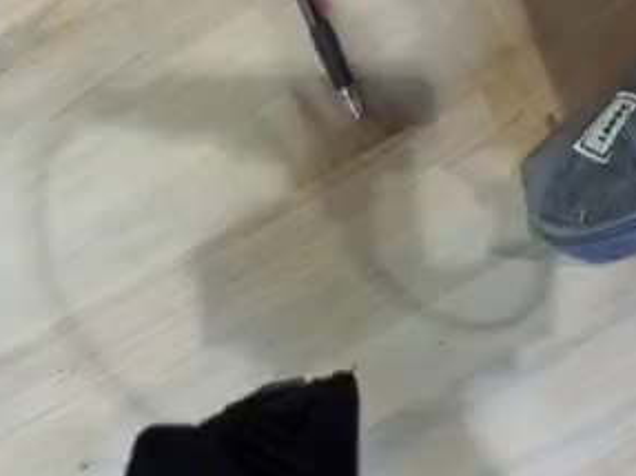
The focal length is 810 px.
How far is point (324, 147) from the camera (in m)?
0.431
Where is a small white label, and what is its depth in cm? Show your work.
Position in the image: (601, 136)
Endpoints: (588, 156), (631, 94)
Size in the image = sqrt((631 - 588)^2 + (156 - 94)^2) = 75 px
Real size ≈ 4.0 cm
Depth = focal length * real size / size in the image = 810 * 4.0 / 75 = 43.2 cm
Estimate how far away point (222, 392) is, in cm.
44.9
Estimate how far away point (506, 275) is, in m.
0.456
